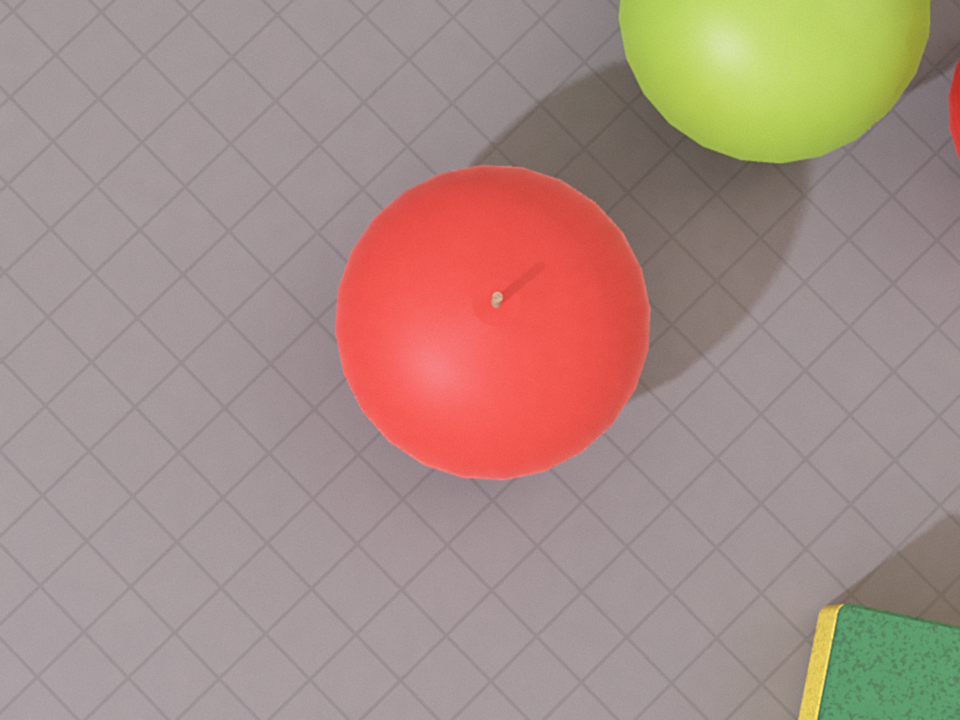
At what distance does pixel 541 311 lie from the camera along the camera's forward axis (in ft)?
2.048

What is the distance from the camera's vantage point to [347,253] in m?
0.701

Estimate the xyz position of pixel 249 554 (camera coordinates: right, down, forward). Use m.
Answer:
(-0.064, 0.054, 0.691)

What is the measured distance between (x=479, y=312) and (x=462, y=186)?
0.037 metres

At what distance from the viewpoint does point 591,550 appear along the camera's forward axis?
693mm

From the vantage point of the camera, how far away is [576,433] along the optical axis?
2.100 ft

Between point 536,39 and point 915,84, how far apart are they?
108mm

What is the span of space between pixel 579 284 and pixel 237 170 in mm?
124

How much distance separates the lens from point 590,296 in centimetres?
63.0

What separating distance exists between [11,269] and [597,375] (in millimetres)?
176

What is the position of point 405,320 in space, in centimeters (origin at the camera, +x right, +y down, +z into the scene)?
(-1.9, -1.0, 62.7)

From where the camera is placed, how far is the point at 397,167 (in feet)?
2.310

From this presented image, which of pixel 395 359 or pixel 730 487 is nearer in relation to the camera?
pixel 395 359

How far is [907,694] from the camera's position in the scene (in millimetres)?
652

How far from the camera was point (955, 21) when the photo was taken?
71.2 centimetres

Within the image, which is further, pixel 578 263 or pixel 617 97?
pixel 617 97

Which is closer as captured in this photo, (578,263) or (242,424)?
(578,263)

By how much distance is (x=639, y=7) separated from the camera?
0.654 meters

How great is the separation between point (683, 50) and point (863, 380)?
0.116 meters

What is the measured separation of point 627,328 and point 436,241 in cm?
5.4

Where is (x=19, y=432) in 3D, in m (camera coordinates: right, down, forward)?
(-0.128, 0.020, 0.694)
